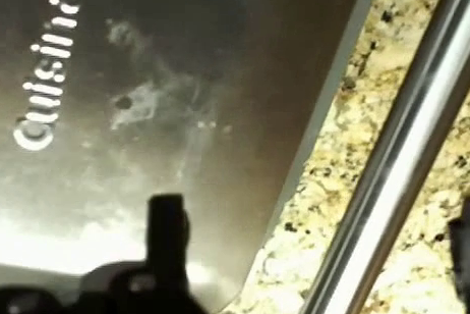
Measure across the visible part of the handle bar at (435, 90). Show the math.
Physical span ≈ 2.1 cm
Opposite edges: (405, 76), (461, 103)
Span in pixels = √((461 - 405)² + (103 - 76)²) = 62 px
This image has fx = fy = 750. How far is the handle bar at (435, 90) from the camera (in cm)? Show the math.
Depth = focal length · physical span / span in pixels = 750 · 2.1 / 62 = 25.4 cm
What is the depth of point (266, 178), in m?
0.301
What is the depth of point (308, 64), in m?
0.284
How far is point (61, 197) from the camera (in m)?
0.285
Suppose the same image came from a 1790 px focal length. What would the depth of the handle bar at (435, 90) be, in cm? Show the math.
Depth = focal length · physical span / span in pixels = 1790 · 2.1 / 62 = 60.6 cm
